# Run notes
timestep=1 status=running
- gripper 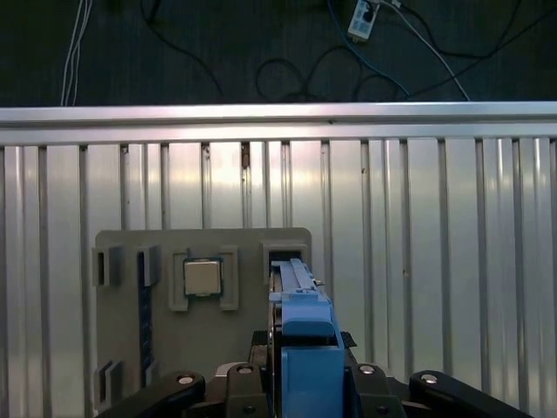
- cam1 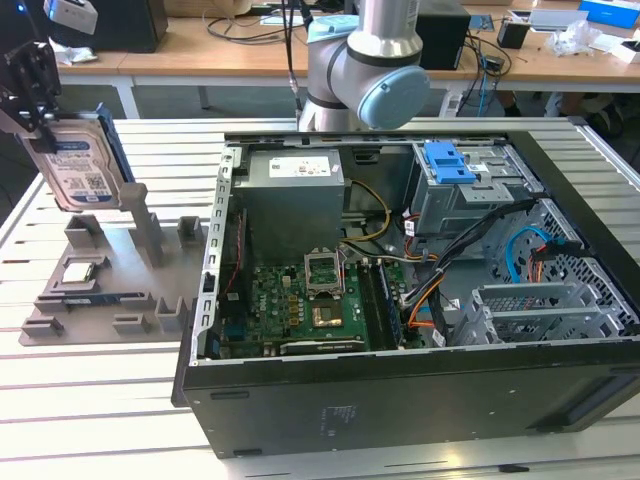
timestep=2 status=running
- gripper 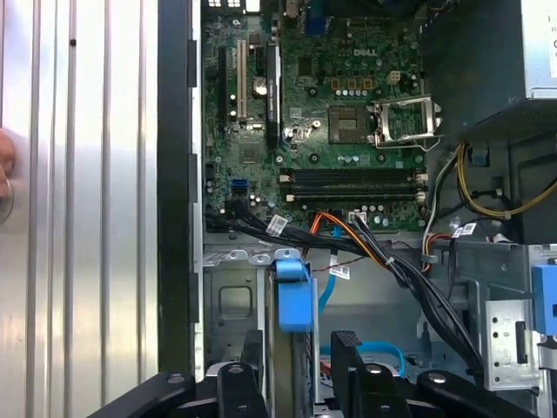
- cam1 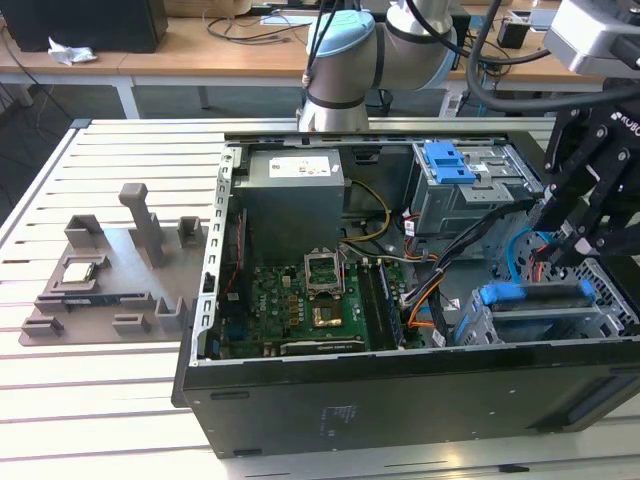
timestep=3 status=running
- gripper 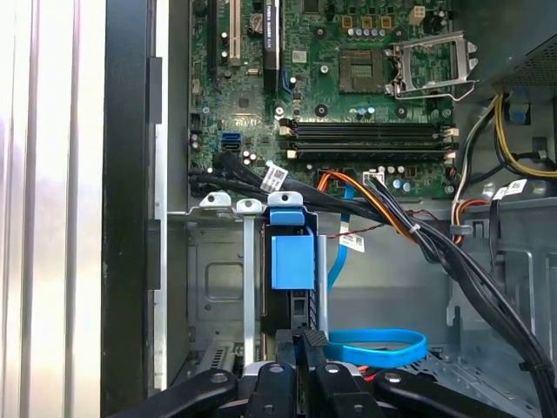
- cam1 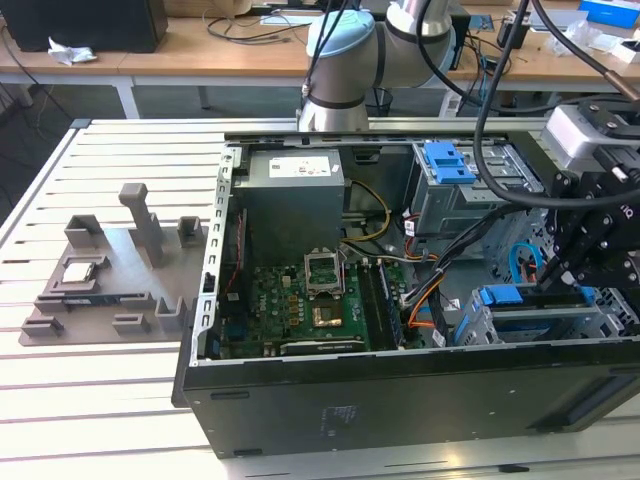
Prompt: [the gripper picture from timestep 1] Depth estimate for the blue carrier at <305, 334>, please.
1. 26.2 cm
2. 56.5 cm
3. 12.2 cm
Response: 3. 12.2 cm

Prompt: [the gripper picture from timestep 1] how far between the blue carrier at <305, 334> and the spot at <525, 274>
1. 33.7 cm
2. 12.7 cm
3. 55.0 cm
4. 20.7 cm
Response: 1. 33.7 cm

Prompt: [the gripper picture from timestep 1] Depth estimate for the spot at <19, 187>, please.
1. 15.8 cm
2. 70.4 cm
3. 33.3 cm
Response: 3. 33.3 cm

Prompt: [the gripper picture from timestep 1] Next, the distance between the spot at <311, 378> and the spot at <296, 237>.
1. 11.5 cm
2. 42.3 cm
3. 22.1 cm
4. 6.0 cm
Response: 3. 22.1 cm

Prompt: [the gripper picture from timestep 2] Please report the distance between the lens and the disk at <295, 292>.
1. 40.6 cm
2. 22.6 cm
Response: 2. 22.6 cm

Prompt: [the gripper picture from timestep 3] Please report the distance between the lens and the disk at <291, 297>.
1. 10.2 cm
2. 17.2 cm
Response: 2. 17.2 cm

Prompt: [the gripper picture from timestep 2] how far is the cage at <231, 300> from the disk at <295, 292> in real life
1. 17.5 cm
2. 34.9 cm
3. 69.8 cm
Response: 1. 17.5 cm

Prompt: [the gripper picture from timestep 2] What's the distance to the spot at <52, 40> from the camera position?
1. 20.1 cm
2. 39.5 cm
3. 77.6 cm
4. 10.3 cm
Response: 2. 39.5 cm

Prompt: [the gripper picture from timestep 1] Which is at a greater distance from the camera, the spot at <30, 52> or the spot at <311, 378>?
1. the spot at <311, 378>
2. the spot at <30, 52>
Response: 2. the spot at <30, 52>

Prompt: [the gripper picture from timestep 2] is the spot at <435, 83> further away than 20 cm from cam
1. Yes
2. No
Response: 1. Yes

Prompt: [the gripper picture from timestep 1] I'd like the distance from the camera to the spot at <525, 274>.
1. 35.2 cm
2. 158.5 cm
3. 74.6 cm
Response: 1. 35.2 cm

